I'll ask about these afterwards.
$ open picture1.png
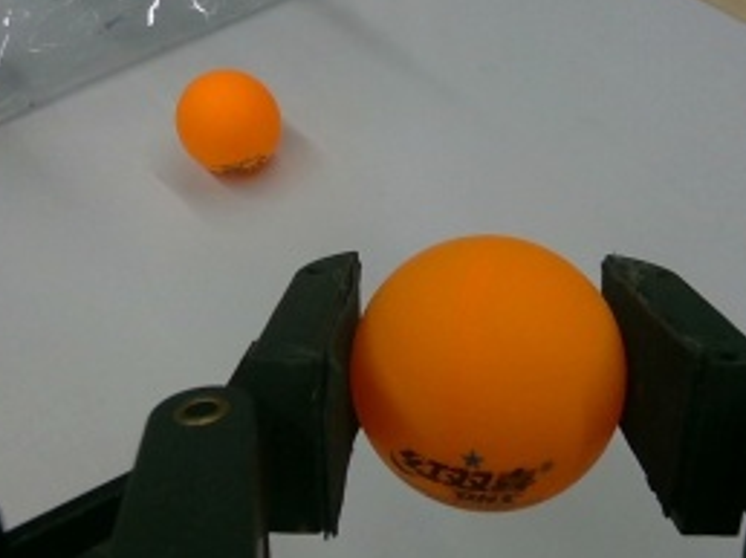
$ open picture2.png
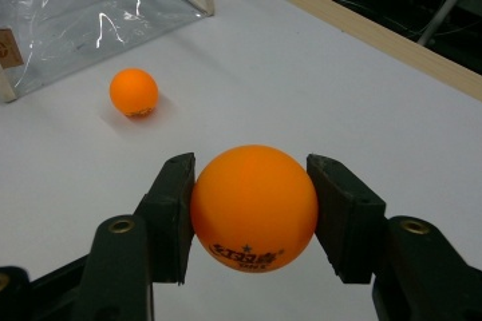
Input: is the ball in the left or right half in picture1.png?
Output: Left
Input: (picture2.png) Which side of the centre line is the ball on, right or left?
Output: Left
